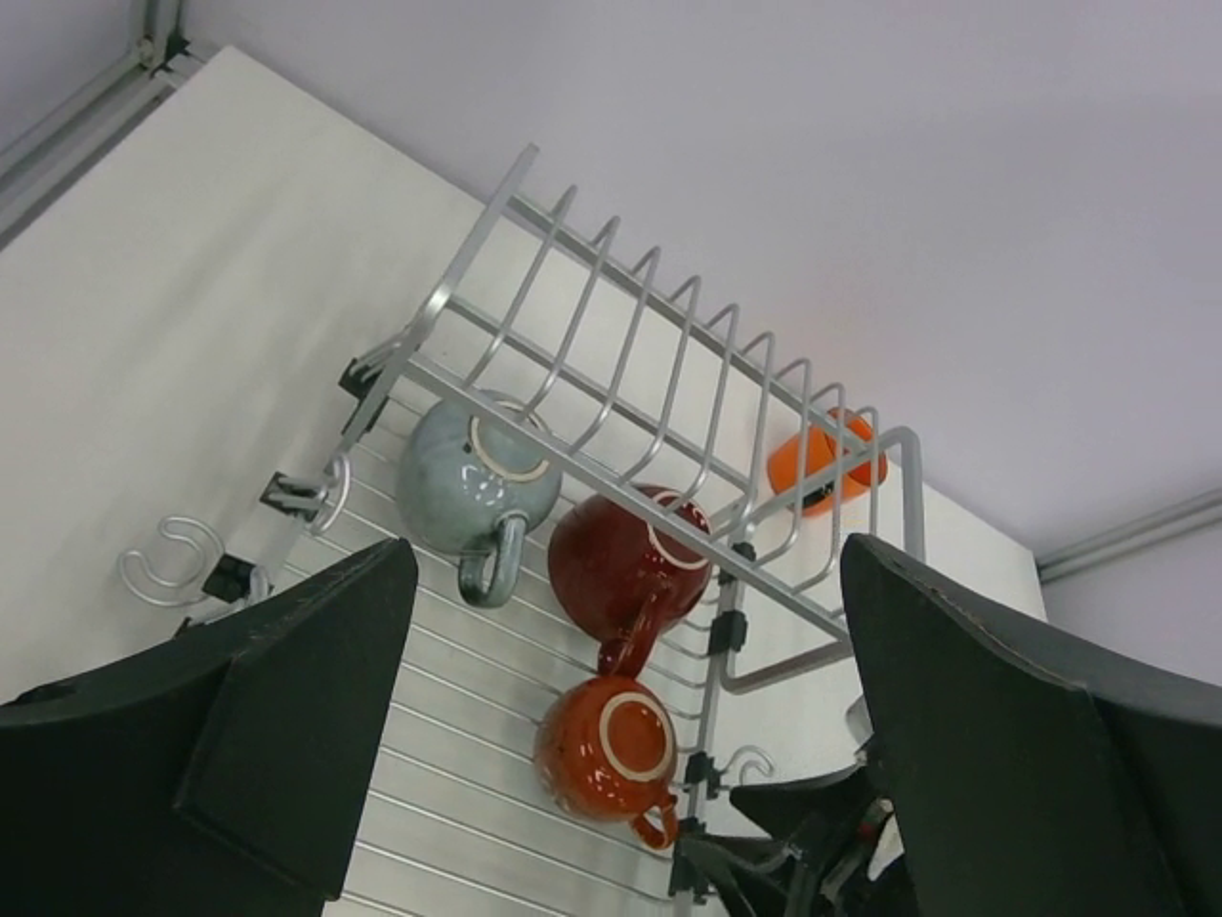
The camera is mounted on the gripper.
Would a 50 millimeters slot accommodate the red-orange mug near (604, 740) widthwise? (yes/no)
no

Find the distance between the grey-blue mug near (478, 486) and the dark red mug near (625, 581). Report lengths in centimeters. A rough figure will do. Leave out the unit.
12

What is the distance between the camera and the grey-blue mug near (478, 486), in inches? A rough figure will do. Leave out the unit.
17

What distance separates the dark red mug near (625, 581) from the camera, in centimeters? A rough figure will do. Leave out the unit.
47

